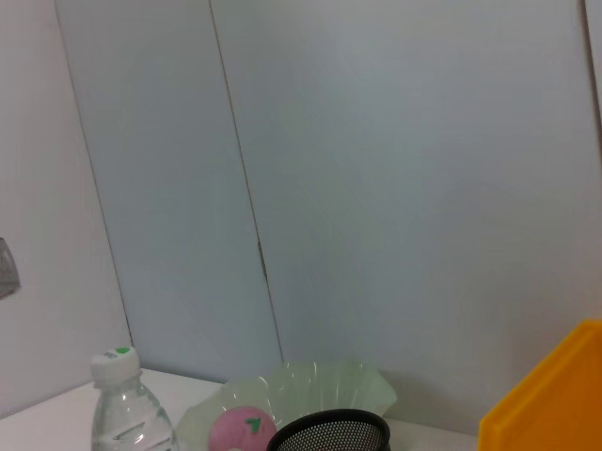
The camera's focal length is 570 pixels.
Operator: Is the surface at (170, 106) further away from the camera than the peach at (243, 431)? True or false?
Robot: true
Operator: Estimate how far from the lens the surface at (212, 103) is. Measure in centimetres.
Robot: around 70.2 cm
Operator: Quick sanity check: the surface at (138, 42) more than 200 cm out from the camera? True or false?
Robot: false
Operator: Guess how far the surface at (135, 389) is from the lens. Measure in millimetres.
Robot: around 406 mm
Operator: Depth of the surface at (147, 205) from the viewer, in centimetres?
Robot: around 86.2 cm
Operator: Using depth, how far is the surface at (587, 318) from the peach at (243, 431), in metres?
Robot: around 0.317 m
